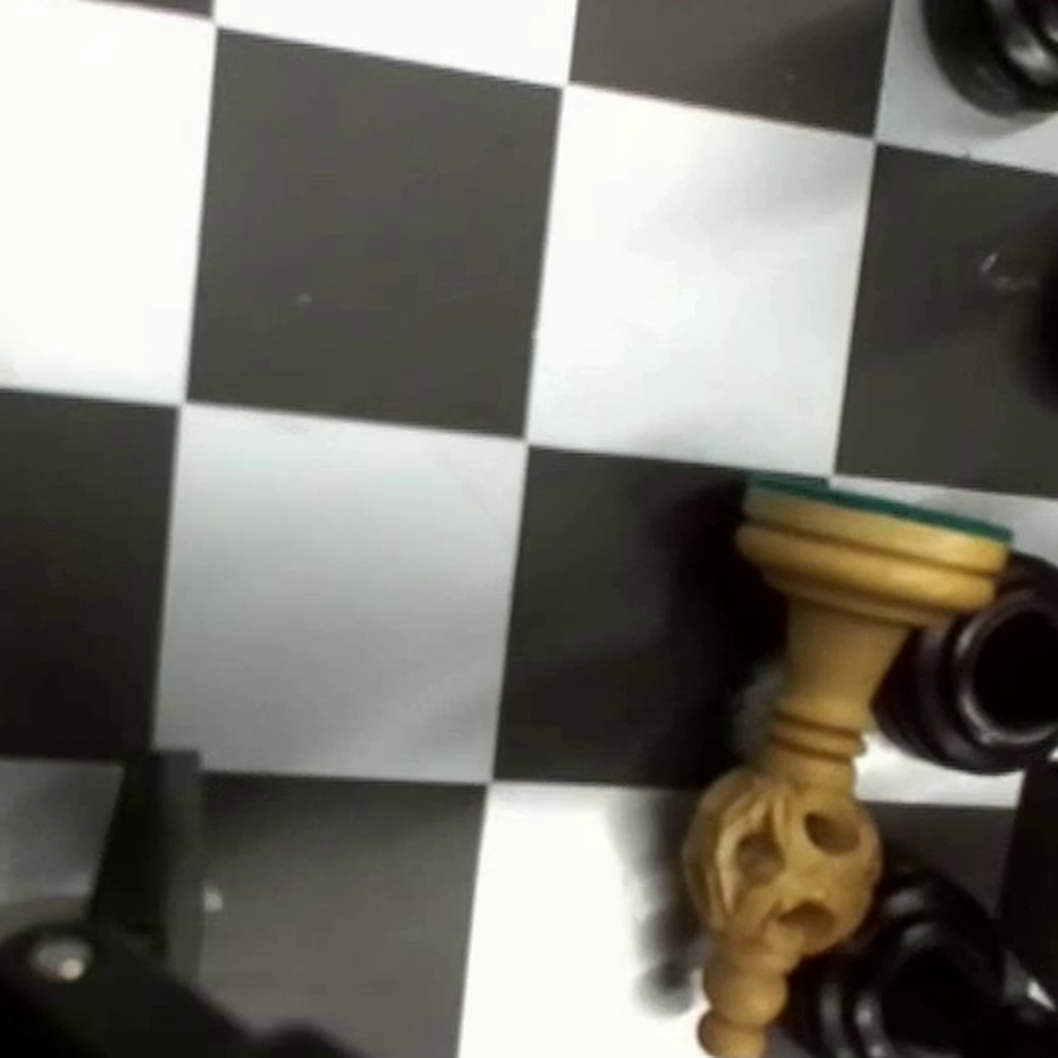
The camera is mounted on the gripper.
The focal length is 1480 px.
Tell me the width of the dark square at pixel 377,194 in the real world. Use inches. around 1.5 inches
